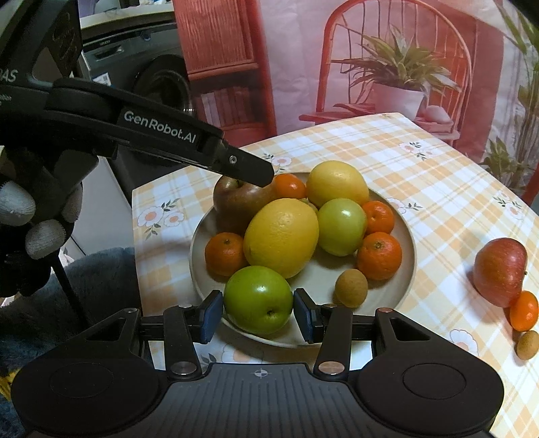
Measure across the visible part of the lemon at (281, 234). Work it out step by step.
Physical span ≈ 5.1 cm
Edge pixels: (250, 222), (315, 248)
Span in pixels = √((315 − 250)² + (248 − 222)²) = 70 px
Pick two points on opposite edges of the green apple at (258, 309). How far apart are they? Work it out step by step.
Physical span ≈ 3.9 cm
Edge pixels: (258, 266), (258, 334)
Span in pixels = 334 − 266 = 68 px
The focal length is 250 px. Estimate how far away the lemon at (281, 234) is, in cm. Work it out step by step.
Depth = focal length × physical span / span in pixels = 250 × 5.1 / 70 = 18.2 cm
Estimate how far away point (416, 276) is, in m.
0.193
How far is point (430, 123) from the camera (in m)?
0.496
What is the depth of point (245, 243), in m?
0.182
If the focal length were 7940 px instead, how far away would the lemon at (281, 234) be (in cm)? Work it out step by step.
Depth = focal length × physical span / span in pixels = 7940 × 5.1 / 70 = 578.5 cm
